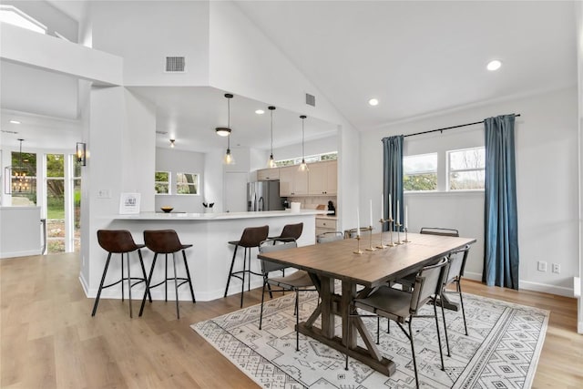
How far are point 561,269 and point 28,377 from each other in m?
5.57

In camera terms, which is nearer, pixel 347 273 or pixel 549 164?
pixel 347 273

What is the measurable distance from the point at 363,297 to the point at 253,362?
38.7 inches

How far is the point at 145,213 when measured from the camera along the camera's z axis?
3.50 m

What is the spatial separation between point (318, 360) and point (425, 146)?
13.1 feet

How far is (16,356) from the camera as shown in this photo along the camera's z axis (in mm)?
2182

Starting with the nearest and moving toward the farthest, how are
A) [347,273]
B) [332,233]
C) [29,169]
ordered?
[347,273], [332,233], [29,169]

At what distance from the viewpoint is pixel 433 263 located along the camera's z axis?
7.87 feet

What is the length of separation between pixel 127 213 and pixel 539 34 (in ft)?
16.8

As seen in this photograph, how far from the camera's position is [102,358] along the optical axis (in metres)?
2.15

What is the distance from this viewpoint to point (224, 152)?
7836 millimetres

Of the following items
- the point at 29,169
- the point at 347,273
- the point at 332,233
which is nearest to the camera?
the point at 347,273

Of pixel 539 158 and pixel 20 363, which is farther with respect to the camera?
pixel 539 158

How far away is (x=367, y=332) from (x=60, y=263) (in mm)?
5803

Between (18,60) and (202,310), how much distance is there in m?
3.18

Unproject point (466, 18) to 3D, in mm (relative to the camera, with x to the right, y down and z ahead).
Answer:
(1937, -1942, 3031)

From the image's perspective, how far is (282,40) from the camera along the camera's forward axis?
3.97 metres

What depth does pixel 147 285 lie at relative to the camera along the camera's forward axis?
3018 mm

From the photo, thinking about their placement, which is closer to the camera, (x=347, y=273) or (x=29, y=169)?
(x=347, y=273)

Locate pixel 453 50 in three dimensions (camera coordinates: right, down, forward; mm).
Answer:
(2013, -1792, 3416)

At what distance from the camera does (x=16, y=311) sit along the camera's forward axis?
3.06 meters

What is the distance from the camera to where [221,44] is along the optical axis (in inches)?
134

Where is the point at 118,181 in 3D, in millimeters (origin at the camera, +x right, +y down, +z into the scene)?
(-2144, -158, 3408)
